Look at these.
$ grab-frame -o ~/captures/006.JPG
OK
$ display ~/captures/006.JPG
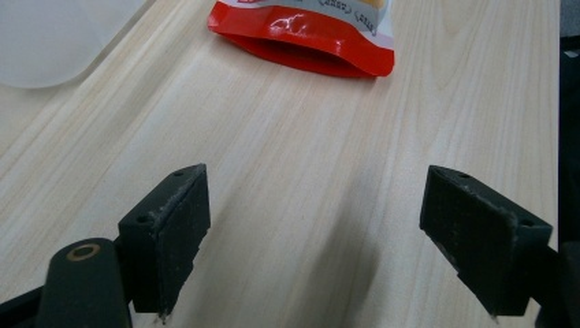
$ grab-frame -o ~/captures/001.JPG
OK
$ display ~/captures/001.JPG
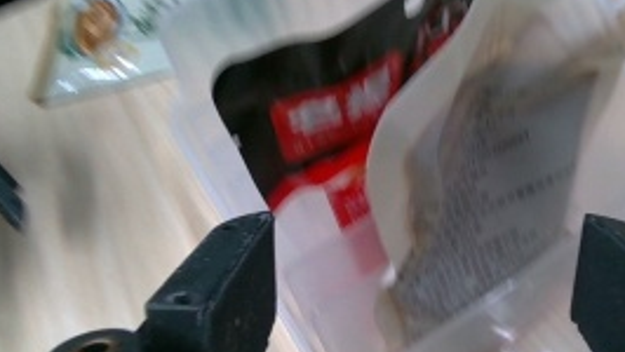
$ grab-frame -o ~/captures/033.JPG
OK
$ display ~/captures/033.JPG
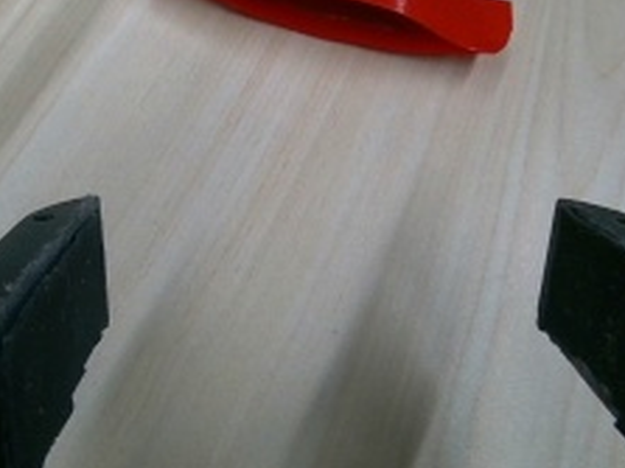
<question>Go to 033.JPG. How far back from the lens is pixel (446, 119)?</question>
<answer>152 millimeters</answer>
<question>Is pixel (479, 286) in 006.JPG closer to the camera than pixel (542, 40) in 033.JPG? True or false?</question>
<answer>True</answer>
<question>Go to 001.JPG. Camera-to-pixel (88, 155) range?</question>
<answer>351 millimeters</answer>
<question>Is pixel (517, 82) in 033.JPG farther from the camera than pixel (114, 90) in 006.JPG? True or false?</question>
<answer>True</answer>
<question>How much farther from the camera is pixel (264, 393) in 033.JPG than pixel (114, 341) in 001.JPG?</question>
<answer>54 millimeters</answer>
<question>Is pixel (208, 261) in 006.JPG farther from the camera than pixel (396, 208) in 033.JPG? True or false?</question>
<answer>False</answer>
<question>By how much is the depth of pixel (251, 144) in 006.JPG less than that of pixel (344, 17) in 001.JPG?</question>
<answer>173 millimeters</answer>
